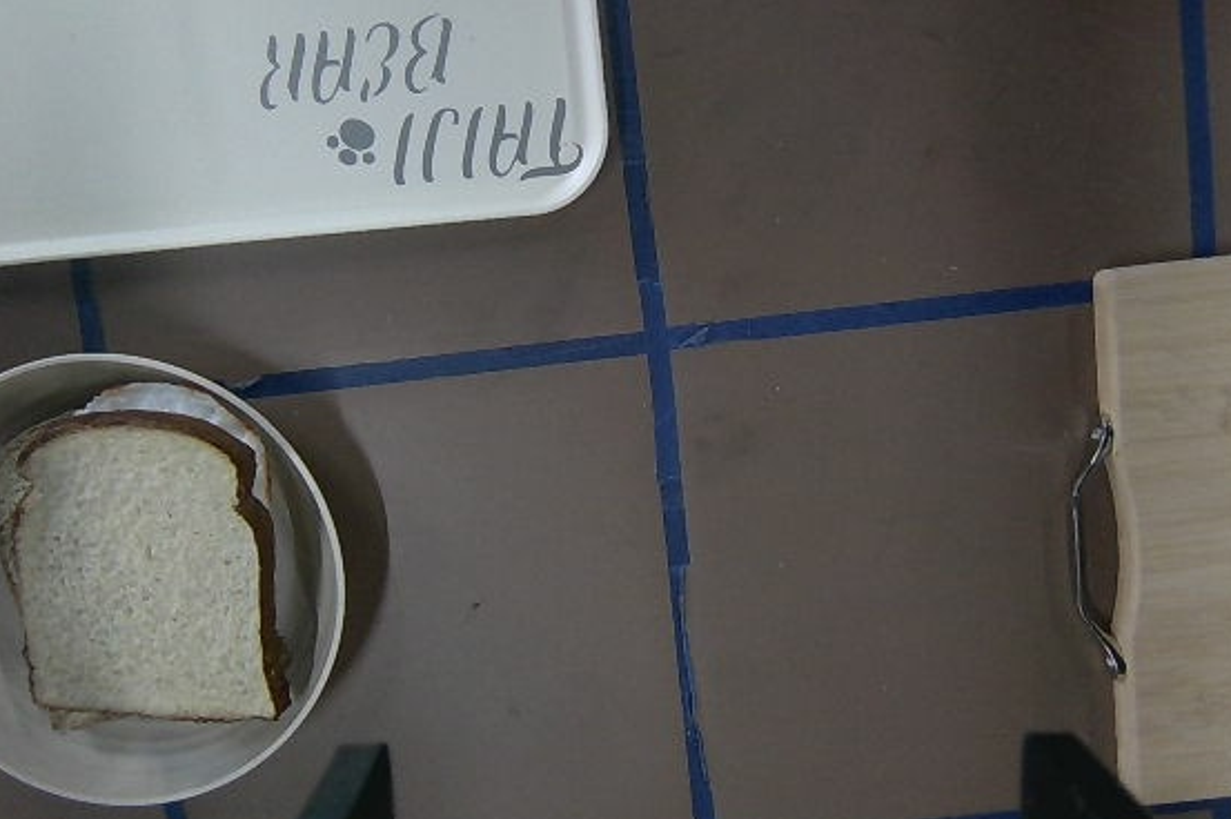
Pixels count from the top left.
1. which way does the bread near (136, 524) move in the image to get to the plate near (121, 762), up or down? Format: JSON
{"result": "down"}
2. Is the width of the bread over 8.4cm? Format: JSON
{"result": true}
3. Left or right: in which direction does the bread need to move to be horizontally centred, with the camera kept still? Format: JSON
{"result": "right"}
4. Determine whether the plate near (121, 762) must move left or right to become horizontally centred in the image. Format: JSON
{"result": "right"}
